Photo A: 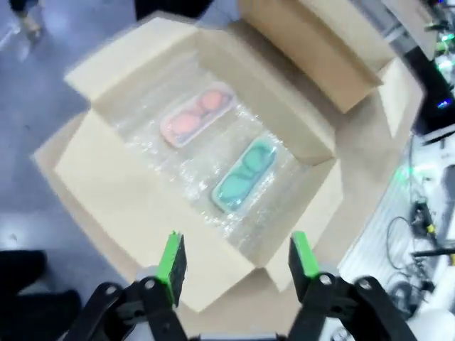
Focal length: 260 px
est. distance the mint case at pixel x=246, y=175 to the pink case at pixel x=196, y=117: 0.147 m
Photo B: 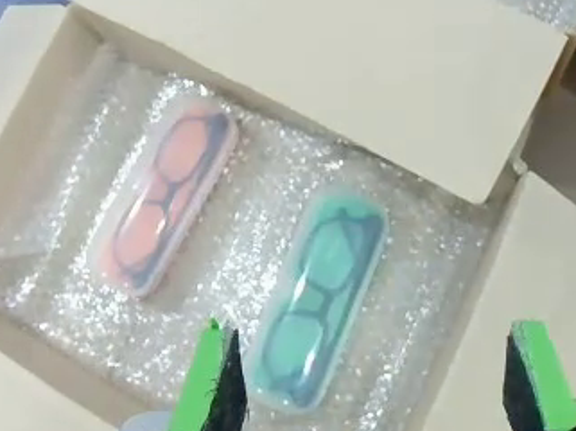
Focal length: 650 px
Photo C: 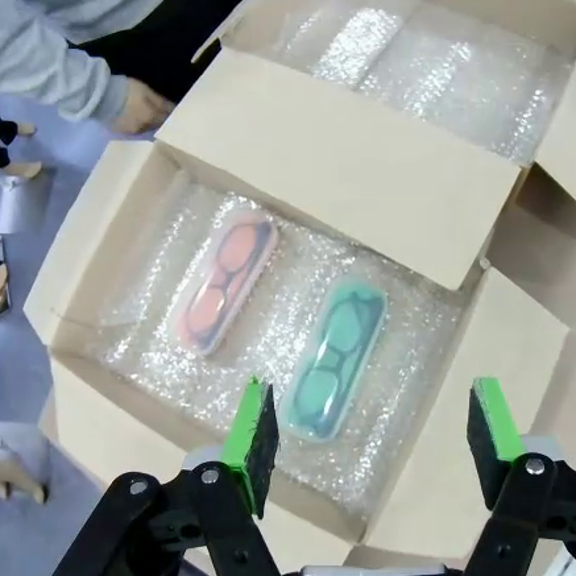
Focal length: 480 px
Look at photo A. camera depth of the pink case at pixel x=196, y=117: 0.489 m
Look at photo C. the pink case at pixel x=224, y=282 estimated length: 0.163 m
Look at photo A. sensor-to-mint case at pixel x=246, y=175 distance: 0.474 m
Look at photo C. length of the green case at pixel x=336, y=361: 0.164 m
